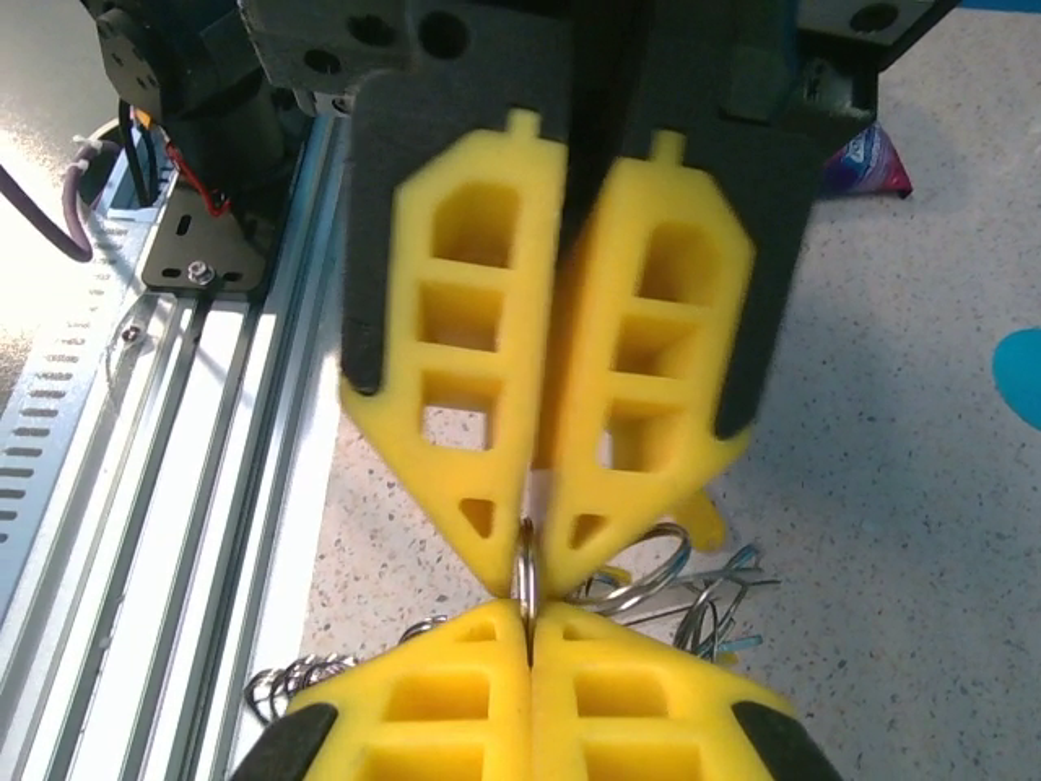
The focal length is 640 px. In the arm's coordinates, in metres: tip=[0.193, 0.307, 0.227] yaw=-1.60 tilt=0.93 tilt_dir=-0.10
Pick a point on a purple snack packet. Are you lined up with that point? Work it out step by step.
Purple snack packet: pixel (866, 166)
Going straight down, the gripper lands at: (489, 693)
Offset right in the picture ≈ 0.241 m
Offset up in the picture ≈ 0.312 m
Picture right, in the arm's axes = (cos(yaw), sin(yaw)) = (cos(-1.60), sin(-1.60)) = (-0.029, -1.000)
Picture up, in the arm's axes = (-sin(yaw), cos(yaw)) = (1.000, -0.029)
Move = offset right × picture right + offset up × picture up = 0.241 × (-0.029, -1.000) + 0.312 × (1.000, -0.029) = (0.305, -0.250) m
Goal = tip + move = (0.193, 0.307) + (0.305, -0.250) = (0.498, 0.057) m
Length of the move = √(0.305² + (-0.250)²) = 0.394 m
Lined up (within 0.02 m)? 0.394 ≥ 0.02, so no
